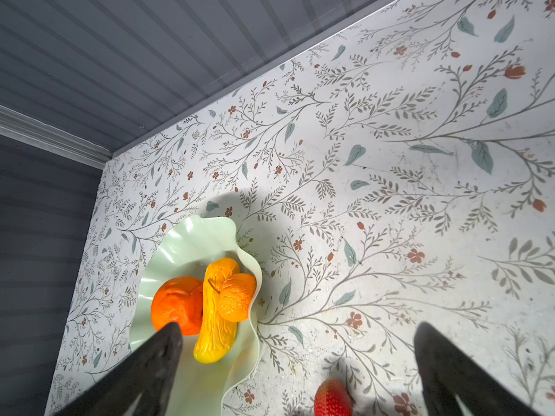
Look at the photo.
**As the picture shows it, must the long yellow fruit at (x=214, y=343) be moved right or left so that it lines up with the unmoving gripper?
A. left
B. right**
B

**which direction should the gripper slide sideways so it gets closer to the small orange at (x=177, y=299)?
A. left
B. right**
A

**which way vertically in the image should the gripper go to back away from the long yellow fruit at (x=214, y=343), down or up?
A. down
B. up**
B

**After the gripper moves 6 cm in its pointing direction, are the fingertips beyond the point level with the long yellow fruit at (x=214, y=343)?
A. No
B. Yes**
A

